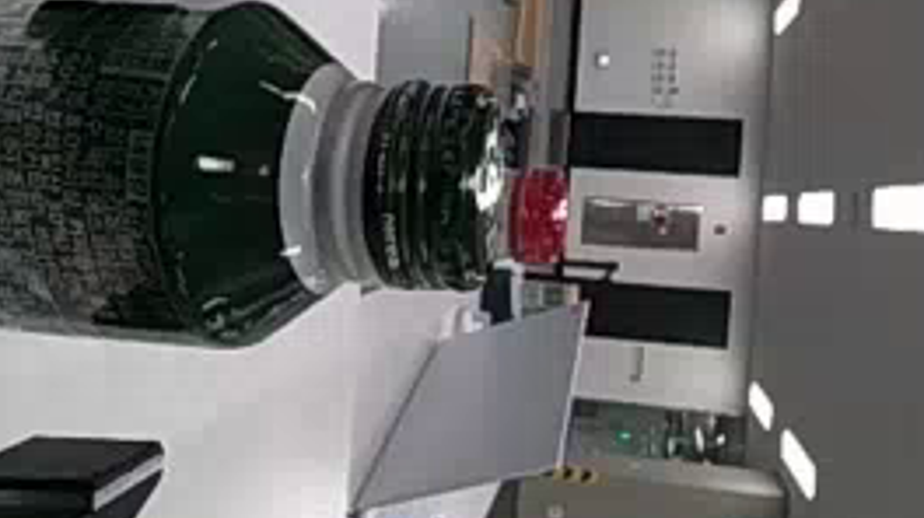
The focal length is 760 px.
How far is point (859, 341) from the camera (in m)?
5.741
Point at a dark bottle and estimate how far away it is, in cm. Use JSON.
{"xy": [152, 176], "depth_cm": 12.1}
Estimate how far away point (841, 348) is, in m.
6.131
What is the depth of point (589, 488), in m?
7.876
